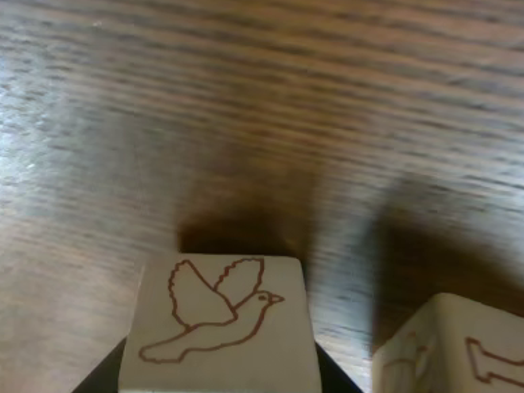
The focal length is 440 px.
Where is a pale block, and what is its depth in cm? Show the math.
Position in the image: (218, 376)
Endpoints: (125, 348), (314, 348)
Size in the image = 314 - 125 = 189 px
Physical size ≈ 3.1 cm
Depth = focal length × physical size / size in the image = 440 × 3.1 / 189 = 7.2 cm
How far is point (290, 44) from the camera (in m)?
0.061
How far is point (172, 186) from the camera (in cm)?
8.1
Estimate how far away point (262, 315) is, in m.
0.075
